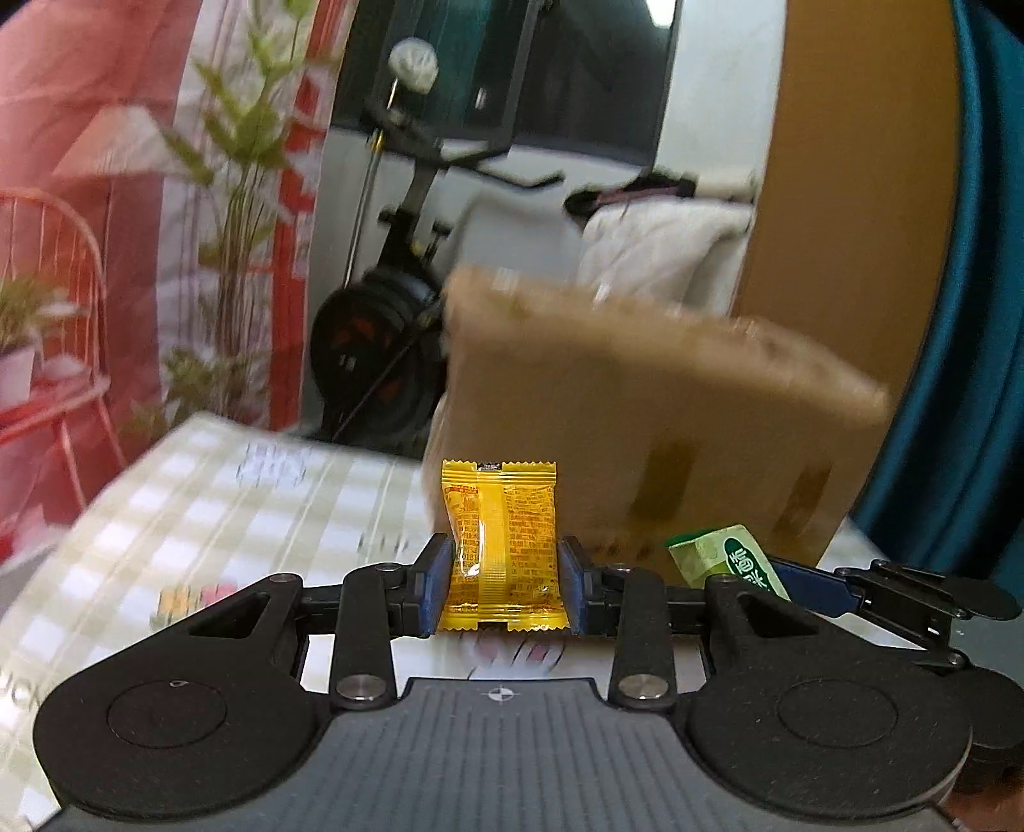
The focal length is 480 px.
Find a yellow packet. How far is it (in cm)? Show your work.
Location: (499, 507)
Edges: (504, 622), (506, 462)
Apparent size = sqrt((506 - 504)^2 + (622 - 462)^2) = 160 px
Real size: about 4.7 cm
Depth = focal length * real size / apparent size = 480 * 4.7 / 160 = 14.1 cm
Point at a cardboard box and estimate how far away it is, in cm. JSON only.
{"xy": [673, 420], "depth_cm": 22.7}
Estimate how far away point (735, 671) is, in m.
0.060
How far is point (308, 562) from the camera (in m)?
0.337
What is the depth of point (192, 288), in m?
0.730
